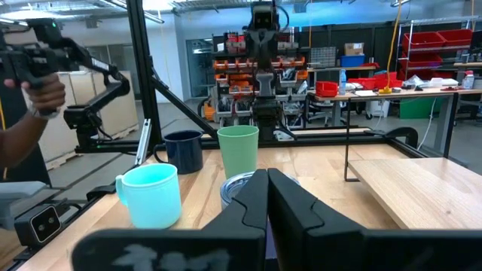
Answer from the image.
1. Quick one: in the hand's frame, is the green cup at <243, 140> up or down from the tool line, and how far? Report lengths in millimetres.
down: 115mm
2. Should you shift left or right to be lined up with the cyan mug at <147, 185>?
left
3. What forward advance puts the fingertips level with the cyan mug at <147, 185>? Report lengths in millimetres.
~210mm
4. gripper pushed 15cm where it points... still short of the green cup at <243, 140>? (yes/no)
yes
